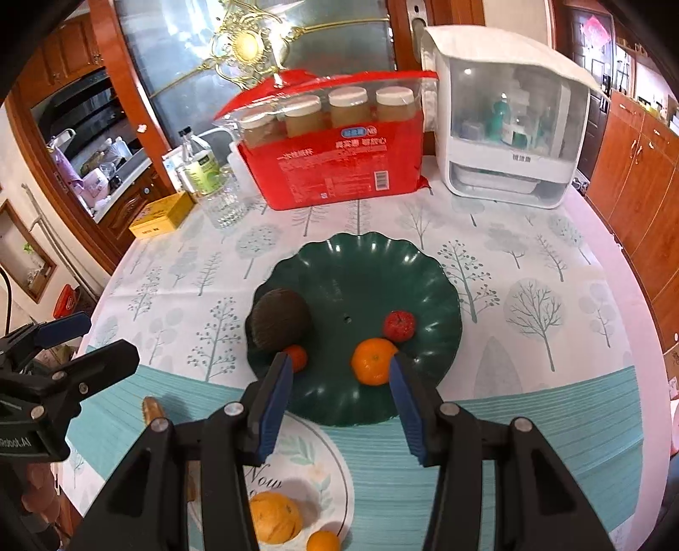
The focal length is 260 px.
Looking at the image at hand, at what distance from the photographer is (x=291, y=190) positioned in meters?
0.410

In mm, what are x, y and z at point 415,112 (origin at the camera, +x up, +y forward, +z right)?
(259, 299, 109)

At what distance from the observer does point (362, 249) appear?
0.335 metres

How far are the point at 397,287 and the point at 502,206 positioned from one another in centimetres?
26.6

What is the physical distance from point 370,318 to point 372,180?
239 mm

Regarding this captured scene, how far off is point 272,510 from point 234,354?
0.195m

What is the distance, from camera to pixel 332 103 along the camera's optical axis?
0.951 ft

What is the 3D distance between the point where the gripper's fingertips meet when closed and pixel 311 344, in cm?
15.9

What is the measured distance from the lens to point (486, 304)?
276 millimetres

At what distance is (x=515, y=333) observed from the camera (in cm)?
24.7

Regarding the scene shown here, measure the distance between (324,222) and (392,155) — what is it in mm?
154

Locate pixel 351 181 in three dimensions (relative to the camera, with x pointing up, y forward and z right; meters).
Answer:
(0.180, 0.395, 0.018)

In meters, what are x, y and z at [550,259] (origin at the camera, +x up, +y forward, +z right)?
(0.049, 0.292, 0.313)

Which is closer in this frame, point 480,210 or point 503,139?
point 503,139

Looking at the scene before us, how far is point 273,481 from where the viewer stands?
0.205 meters

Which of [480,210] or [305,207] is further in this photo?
[305,207]

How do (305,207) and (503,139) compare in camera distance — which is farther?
(305,207)

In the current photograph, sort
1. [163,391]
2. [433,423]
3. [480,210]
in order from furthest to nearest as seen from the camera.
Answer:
[480,210], [163,391], [433,423]

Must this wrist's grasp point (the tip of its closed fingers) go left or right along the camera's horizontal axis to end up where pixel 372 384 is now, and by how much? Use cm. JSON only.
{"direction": "right", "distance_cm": 2.9}

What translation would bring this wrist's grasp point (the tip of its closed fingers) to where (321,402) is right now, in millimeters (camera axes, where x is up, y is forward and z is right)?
(-72, 108, -19)

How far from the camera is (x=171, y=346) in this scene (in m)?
0.322

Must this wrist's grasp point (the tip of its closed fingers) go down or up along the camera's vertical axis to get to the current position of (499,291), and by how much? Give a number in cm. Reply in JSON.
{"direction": "up", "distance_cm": 3.6}

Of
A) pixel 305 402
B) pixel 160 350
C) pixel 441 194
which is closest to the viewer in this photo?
pixel 305 402

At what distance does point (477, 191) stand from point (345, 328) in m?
0.330

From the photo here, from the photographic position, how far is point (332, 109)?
0.973 ft

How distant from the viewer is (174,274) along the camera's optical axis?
415mm

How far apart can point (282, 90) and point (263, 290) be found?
29.0 centimetres
